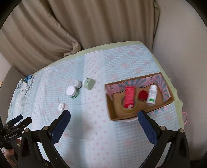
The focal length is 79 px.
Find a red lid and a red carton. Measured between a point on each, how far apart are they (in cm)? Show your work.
Red lid: pixel (142, 95), depth ≈ 38.0 cm
Red carton: pixel (129, 97), depth ≈ 34.8 cm
Offset across the image ≈ 8.8 cm
Depth offset = 38.0 − 34.8 = 3.2 cm
Total distance = √(offset across the image² + depth offset²) = √(8.8² + 3.2²) = 9.4 cm
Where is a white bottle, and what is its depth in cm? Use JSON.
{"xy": [152, 95], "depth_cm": 34.9}
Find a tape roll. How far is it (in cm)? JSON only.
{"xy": [130, 110], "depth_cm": 36.9}
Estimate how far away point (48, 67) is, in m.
0.777
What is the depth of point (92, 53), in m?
0.680
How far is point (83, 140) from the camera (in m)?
0.356
